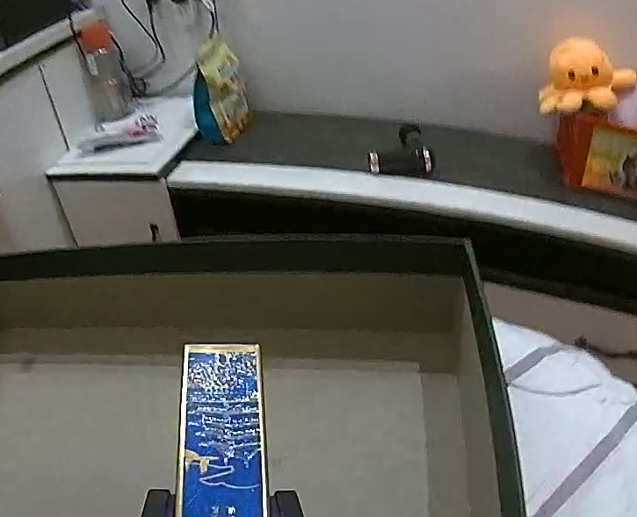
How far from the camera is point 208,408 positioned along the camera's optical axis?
0.388 ft

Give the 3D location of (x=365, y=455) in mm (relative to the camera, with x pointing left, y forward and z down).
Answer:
(-21, 216, 81)

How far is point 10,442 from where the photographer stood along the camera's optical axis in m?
0.221

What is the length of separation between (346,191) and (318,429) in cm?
80.1

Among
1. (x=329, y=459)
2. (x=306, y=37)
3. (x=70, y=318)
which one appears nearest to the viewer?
(x=329, y=459)

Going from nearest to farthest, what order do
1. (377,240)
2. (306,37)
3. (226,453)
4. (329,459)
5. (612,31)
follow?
(226,453)
(329,459)
(377,240)
(612,31)
(306,37)

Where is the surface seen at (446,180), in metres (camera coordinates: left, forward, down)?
(-0.250, 1.030, -0.157)

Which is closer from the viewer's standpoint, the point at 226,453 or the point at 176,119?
the point at 226,453

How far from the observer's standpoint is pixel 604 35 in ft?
3.292

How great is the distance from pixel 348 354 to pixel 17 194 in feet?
3.407

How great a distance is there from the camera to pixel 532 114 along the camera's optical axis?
3.831 feet

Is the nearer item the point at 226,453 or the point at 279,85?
the point at 226,453

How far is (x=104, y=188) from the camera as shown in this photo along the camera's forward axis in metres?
1.110

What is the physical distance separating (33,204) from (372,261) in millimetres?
1077

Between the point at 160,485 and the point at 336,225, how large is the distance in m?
0.859

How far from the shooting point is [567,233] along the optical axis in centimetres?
91.1

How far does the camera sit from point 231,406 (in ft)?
0.392

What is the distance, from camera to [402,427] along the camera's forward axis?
226 mm

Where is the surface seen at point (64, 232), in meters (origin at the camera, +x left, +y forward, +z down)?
(0.605, 1.213, -0.082)

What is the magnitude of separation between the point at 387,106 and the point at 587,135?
0.481 meters

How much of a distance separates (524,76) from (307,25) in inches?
19.47

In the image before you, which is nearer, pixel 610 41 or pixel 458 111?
pixel 610 41

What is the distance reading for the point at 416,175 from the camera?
1.043 metres
